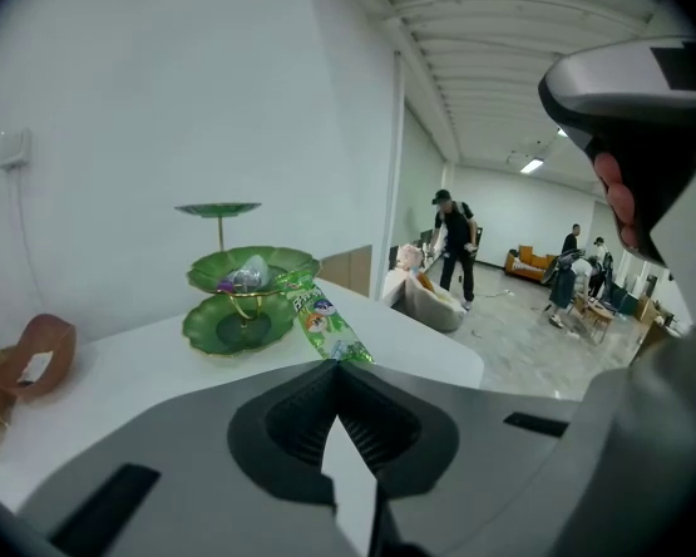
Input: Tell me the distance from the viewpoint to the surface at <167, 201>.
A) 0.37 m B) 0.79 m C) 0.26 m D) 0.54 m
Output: A)
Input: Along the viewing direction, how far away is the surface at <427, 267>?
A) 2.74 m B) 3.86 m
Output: B)
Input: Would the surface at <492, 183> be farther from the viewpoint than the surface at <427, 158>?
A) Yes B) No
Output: A)
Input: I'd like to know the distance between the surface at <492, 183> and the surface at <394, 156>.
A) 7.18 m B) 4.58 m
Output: B)
